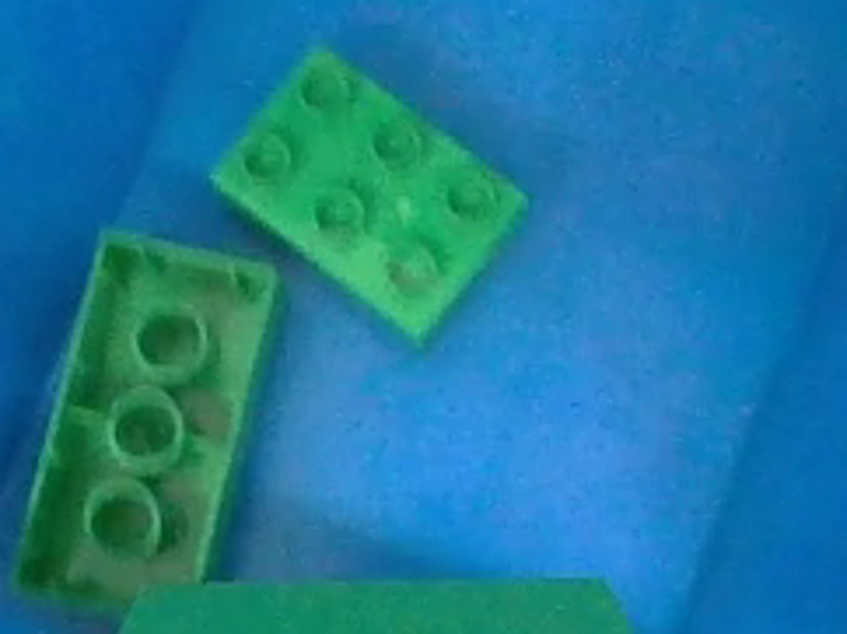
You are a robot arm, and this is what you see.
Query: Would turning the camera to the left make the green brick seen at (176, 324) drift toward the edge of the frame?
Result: no
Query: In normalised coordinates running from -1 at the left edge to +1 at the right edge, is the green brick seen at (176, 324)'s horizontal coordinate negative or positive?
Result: negative
